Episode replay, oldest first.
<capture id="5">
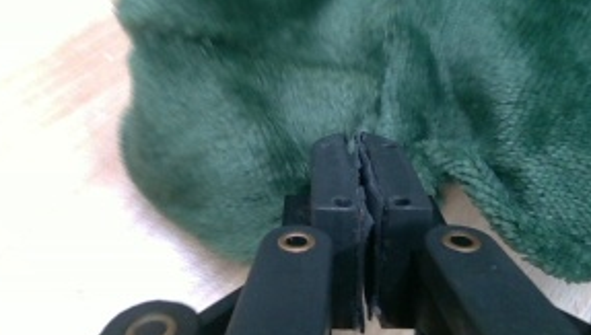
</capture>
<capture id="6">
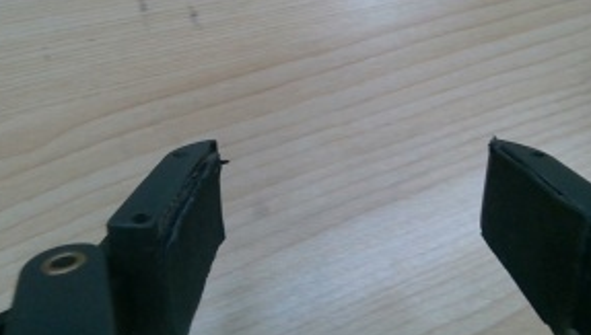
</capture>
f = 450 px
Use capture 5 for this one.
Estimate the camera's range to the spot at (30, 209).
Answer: around 131 mm
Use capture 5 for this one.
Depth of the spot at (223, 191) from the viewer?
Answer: around 98 mm
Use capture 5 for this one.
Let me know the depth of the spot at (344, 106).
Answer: around 104 mm
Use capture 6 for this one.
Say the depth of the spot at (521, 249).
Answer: around 88 mm
